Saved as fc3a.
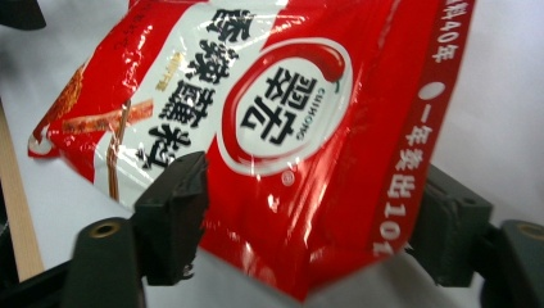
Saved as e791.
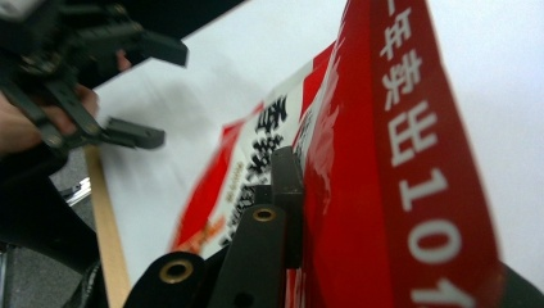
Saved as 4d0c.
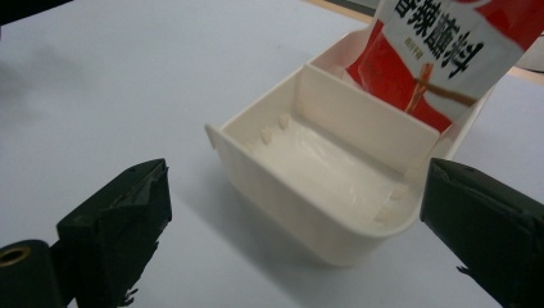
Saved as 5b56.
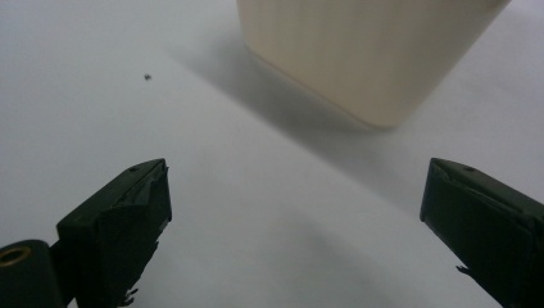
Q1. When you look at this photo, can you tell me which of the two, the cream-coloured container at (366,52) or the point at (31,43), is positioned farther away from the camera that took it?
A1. point at (31,43)

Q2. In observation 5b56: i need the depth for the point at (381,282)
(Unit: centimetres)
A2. 13.5

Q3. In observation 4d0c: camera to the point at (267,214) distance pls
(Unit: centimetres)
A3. 23.3

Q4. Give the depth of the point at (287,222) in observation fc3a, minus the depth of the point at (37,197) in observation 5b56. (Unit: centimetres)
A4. -3.7

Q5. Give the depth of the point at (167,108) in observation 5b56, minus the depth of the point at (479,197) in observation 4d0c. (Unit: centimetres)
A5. 11.2

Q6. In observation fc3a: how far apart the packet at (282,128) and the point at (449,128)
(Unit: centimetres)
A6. 7.4

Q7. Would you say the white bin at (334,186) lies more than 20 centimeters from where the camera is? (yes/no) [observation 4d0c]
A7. Yes

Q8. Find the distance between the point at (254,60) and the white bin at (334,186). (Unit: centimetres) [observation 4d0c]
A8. 20.5

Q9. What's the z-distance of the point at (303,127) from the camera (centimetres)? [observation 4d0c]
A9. 28.3

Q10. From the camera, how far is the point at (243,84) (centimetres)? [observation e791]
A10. 30.7

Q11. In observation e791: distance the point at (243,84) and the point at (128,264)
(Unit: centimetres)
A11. 20.4

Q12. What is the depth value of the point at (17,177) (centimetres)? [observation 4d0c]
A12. 25.9

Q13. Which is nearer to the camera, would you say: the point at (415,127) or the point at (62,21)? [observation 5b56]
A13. point at (415,127)

